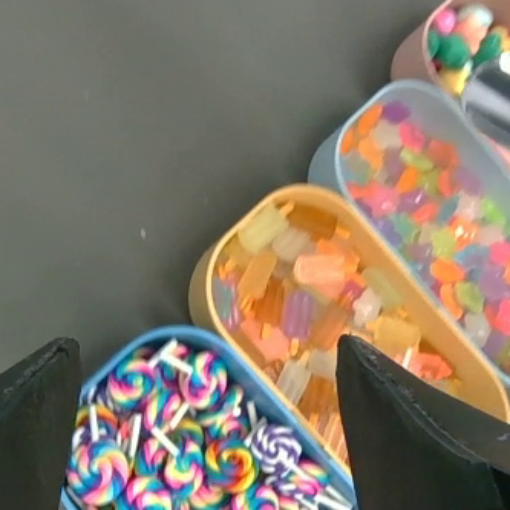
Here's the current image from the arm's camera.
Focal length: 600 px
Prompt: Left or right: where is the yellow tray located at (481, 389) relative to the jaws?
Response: right

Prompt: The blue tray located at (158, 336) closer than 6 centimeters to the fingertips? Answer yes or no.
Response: no

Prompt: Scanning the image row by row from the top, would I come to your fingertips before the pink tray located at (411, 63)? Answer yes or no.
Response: no

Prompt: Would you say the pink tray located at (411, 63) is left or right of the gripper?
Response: right

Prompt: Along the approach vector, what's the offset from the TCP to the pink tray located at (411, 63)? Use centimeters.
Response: 25.5

